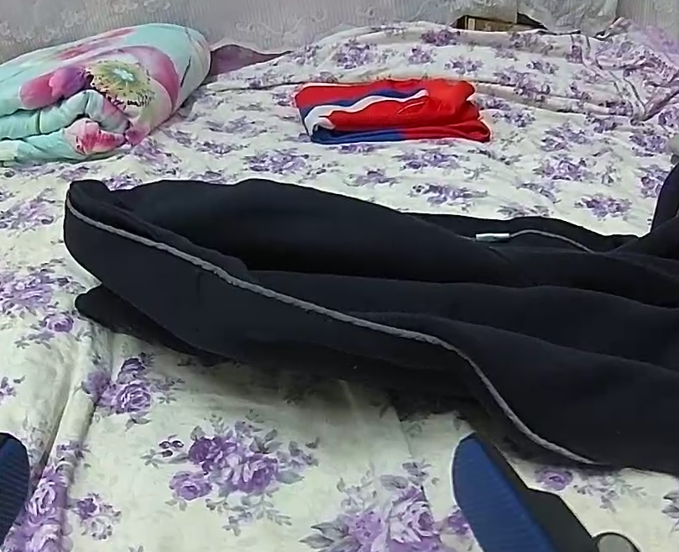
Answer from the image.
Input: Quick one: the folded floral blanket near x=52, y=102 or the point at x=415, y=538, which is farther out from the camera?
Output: The folded floral blanket near x=52, y=102
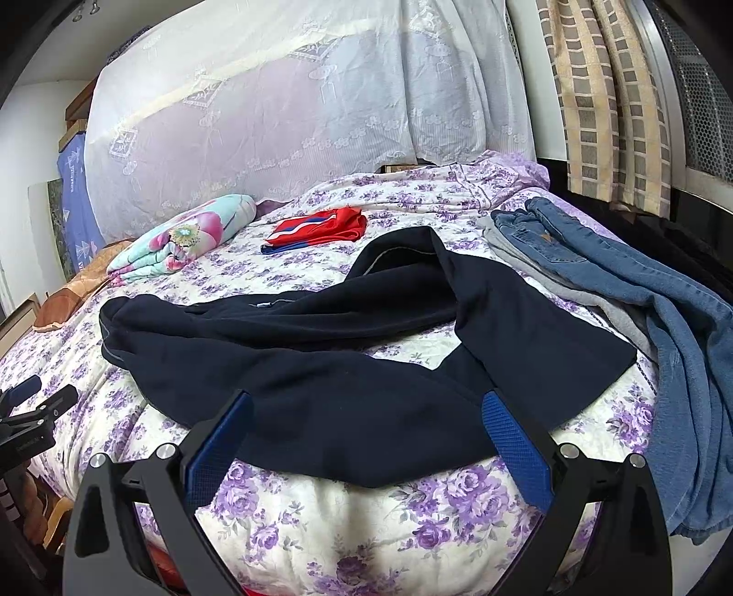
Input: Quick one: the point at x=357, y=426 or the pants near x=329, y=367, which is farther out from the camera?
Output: The pants near x=329, y=367
